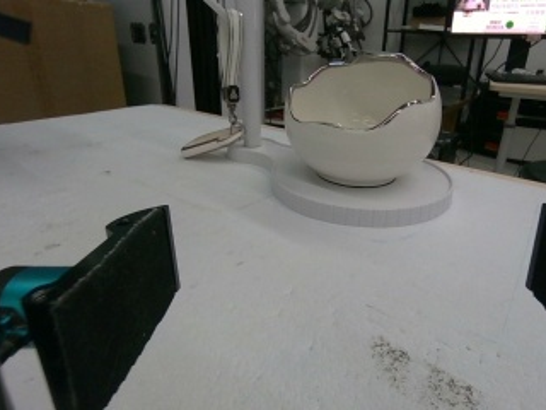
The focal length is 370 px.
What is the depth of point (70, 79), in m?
1.82
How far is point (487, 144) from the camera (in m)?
2.61
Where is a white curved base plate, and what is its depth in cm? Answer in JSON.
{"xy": [401, 204], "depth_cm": 29.1}
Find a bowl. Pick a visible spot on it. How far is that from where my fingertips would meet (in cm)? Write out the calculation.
Where the fingertips would meet: at (341, 226), depth ≈ 11.2 cm
Bowl: at (364, 108), depth ≈ 36.4 cm
Forward = object depth - fingertip depth = 36.4 - 11.2 = 25.2 cm
Right of the fingertips ≈ 4.2 cm
Down from the fingertips ≈ -10.0 cm
Straight-line distance = √(forward² + right² + down²) = √(25.2² + 4.2² + (-10.0)²) = 27.4 cm
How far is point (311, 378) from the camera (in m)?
0.16
